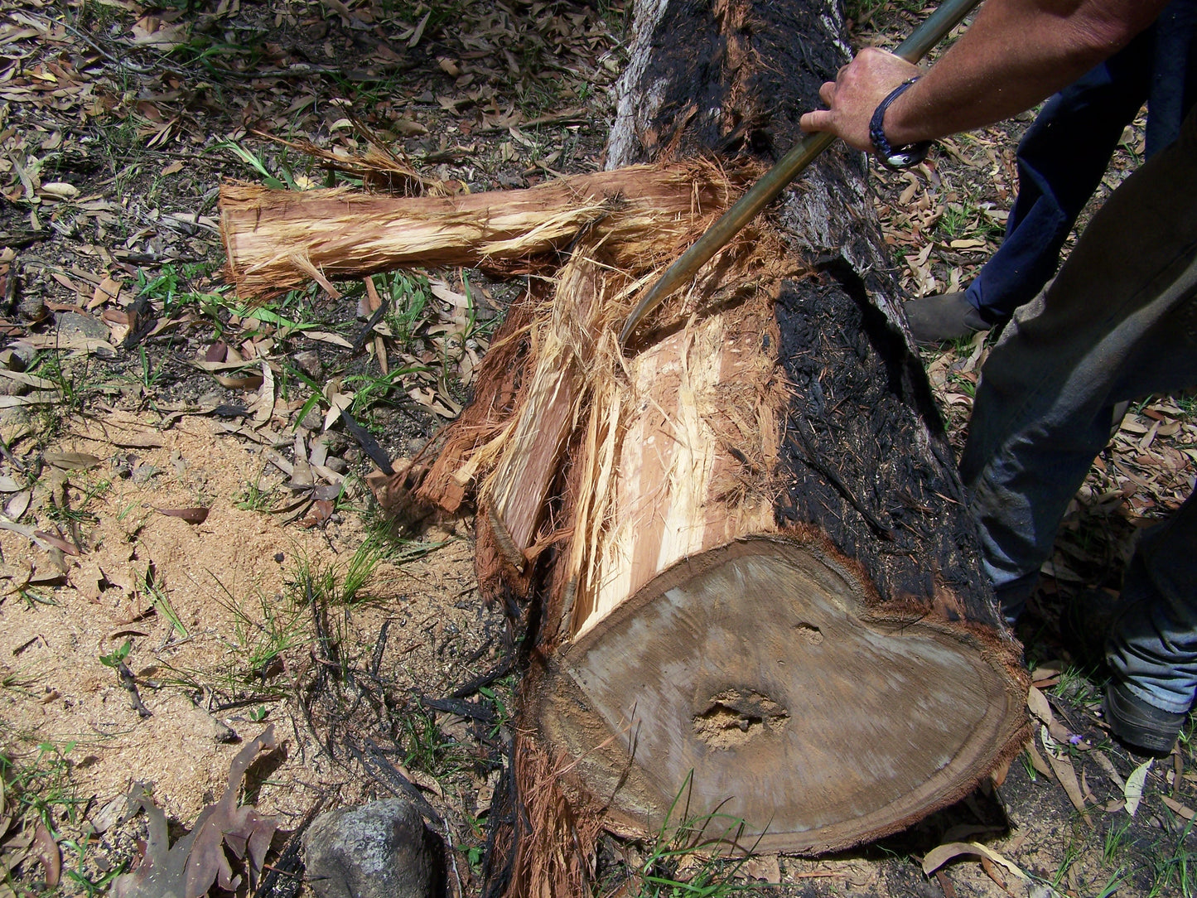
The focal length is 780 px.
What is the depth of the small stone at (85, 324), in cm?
272.1
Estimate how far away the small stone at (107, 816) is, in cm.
181.8
